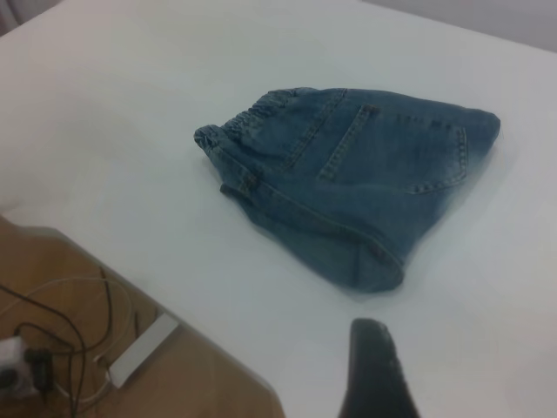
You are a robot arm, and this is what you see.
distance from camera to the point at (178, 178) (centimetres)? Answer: 63.7 cm from the camera.
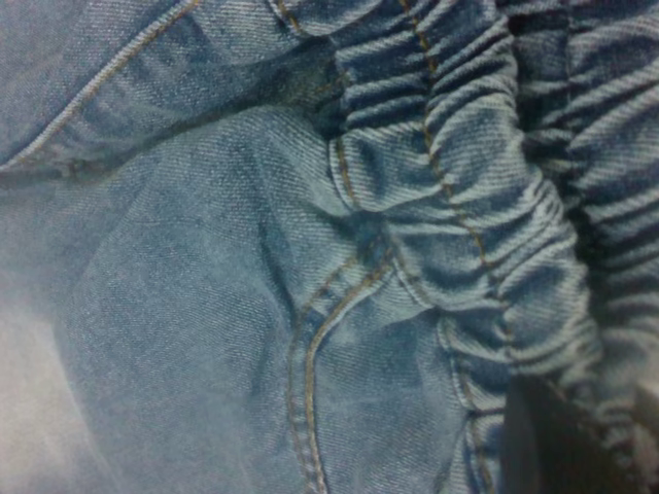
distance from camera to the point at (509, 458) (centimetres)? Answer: 11.8 cm from the camera.
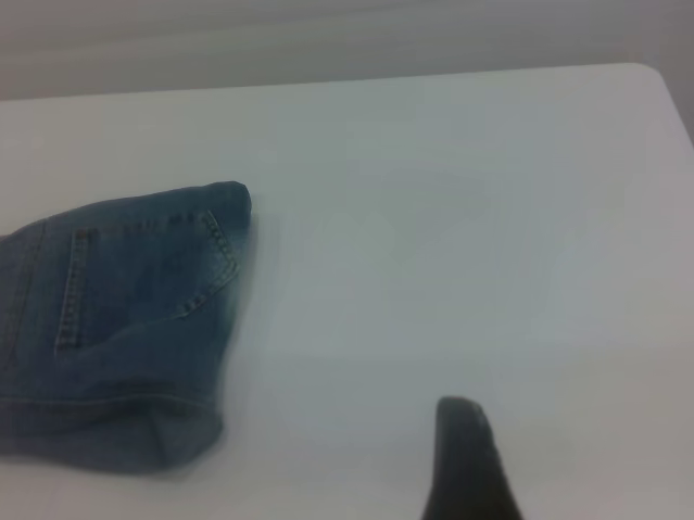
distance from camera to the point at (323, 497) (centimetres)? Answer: 44.5 cm from the camera.
